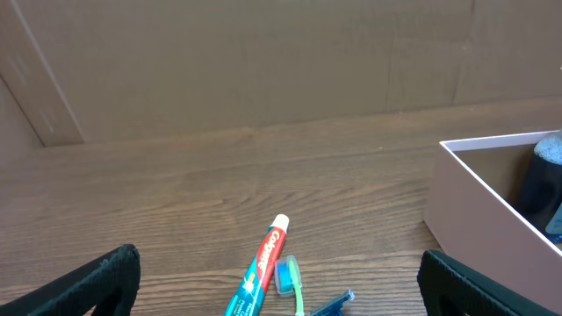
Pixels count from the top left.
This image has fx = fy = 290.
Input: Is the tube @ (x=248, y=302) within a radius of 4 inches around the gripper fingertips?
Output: no
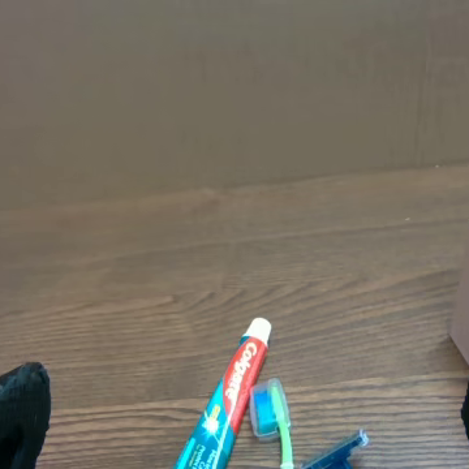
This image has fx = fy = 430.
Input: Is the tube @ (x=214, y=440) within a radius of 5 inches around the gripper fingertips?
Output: no
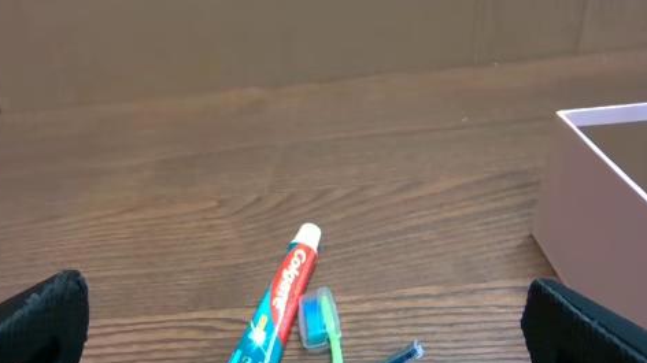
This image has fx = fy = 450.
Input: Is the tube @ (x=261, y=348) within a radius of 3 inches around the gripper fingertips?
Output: no
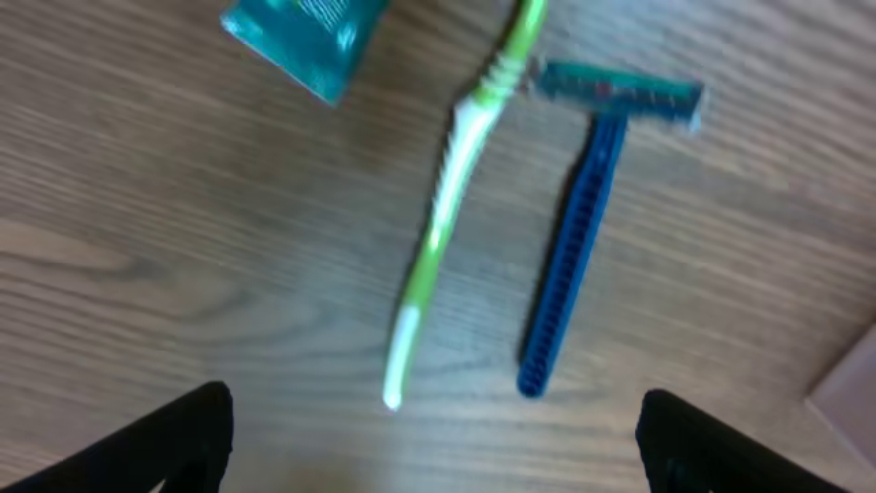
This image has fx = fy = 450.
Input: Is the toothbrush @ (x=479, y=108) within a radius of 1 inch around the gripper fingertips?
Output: no
